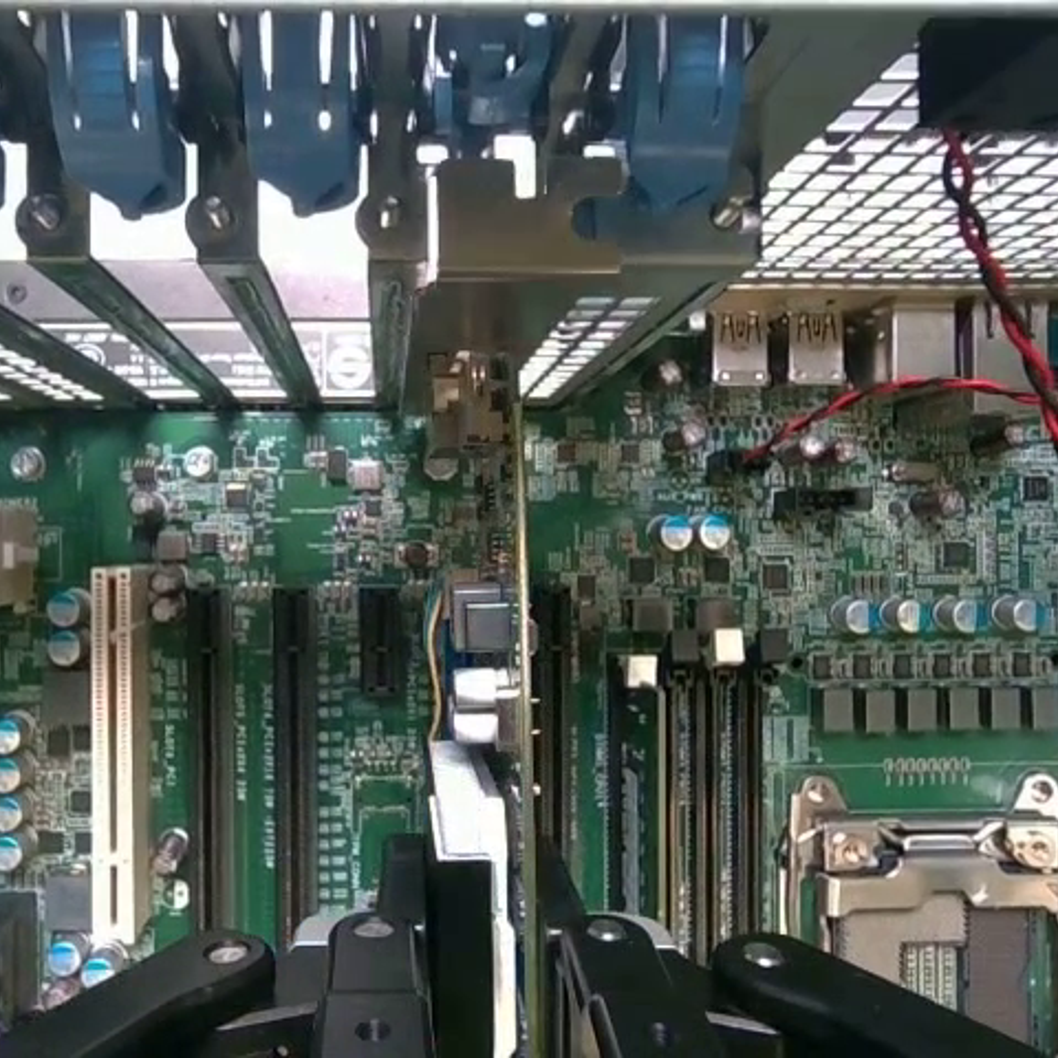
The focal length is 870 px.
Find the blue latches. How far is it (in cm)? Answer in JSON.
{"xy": [117, 111], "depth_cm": 8.8}
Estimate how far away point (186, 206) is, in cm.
10.2
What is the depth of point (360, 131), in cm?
9.6
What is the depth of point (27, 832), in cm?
20.7
